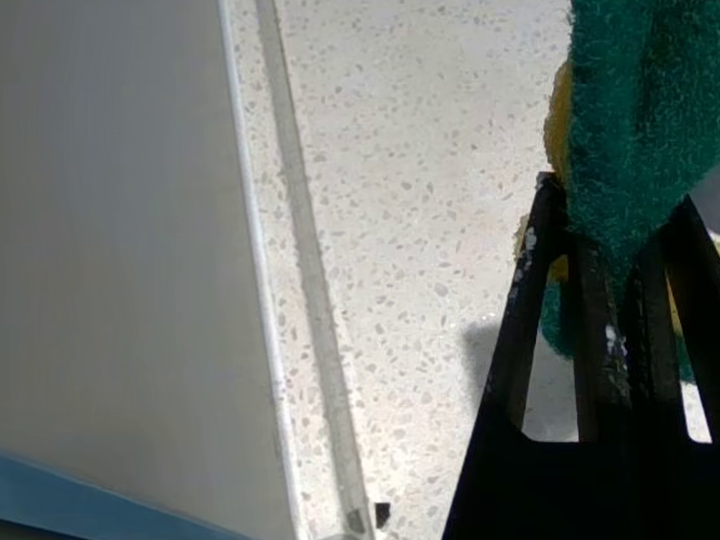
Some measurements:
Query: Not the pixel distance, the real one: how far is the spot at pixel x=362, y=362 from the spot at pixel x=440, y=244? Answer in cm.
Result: 6.1 cm
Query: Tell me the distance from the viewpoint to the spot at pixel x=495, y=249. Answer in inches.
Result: 13.9 in
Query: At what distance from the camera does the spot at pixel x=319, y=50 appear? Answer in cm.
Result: 40.9 cm
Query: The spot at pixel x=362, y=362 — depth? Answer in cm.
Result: 34.5 cm
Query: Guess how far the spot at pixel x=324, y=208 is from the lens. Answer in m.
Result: 0.375 m
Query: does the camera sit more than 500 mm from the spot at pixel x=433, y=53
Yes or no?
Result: no
